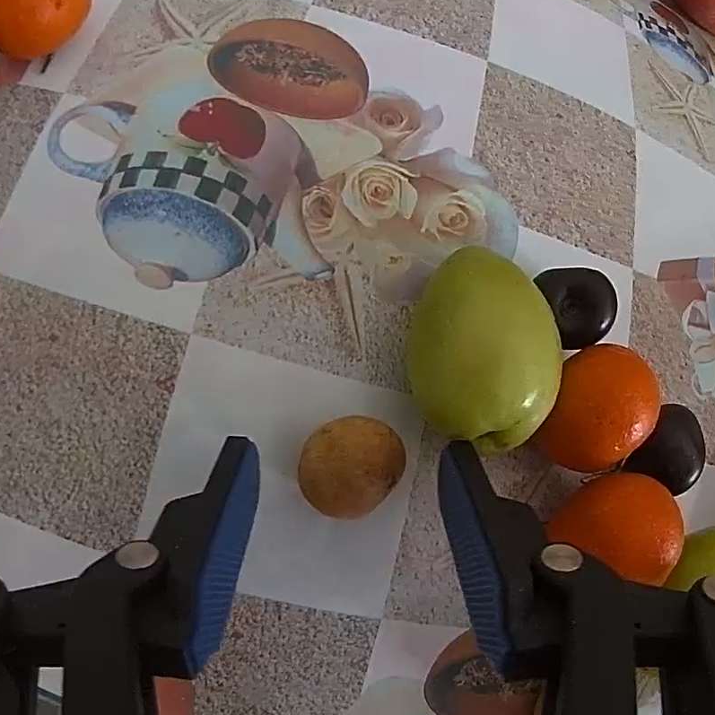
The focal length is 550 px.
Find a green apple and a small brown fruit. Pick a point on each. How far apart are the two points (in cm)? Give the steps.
Green apple: at (484, 348), depth: about 11.8 cm
Small brown fruit: at (350, 466), depth: about 12.0 cm
Difference across the image: about 4.0 cm
Depth difference = 12.0 - 11.8 = 0.2 cm
Total distance = sqrt(difference across the image^2 + depth difference^2) = sqrt(4.0^2 + 0.2^2) = 4.0 cm
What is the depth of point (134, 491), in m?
0.13
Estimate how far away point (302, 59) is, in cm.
17.0
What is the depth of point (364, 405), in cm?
14.5
